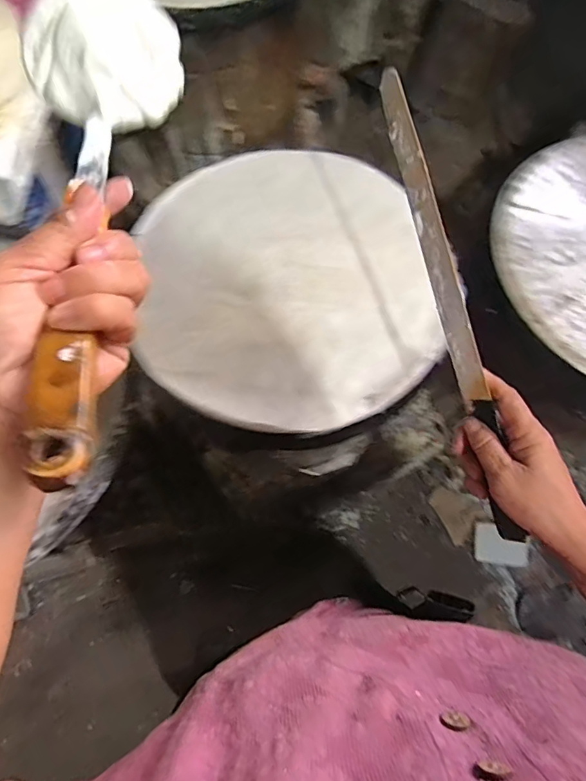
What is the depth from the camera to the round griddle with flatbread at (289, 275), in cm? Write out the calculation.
Opposite edges: (132, 345), (447, 345)
Physical size across the line of sight ≈ 36.0 cm
Size in the image = 447 − 132 = 315 px
Focal length ≈ 480 px
Distance = focal length × physical size ÷ size in the image = 480 × 36.0 ÷ 315 = 54.9 cm
